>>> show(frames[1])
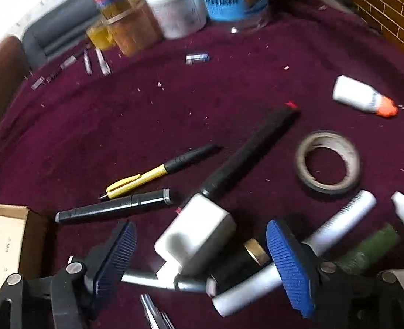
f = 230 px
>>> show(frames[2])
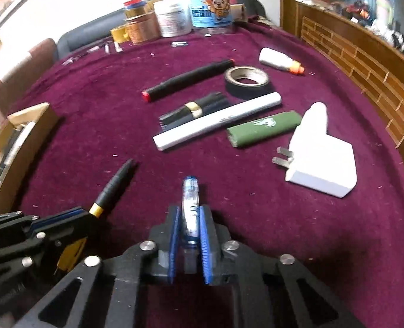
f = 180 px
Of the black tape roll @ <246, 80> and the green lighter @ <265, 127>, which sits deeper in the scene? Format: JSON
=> {"estimate": "black tape roll"}
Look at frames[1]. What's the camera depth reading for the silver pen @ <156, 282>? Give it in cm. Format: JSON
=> {"estimate_cm": 15.3}
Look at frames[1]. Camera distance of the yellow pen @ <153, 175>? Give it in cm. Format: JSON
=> {"estimate_cm": 20.8}
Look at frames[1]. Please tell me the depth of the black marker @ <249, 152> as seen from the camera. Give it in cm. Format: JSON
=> {"estimate_cm": 18.6}
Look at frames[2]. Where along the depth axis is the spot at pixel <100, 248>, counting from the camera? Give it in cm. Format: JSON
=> {"estimate_cm": 11.3}
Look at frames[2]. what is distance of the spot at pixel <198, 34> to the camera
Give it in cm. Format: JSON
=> {"estimate_cm": 35.7}
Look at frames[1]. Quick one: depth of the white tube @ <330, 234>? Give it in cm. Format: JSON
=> {"estimate_cm": 13.7}
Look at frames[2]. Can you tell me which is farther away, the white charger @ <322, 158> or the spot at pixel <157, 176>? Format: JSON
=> {"estimate": "spot at pixel <157, 176>"}
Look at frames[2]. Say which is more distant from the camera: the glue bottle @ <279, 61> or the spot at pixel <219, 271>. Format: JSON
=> {"estimate": "glue bottle @ <279, 61>"}
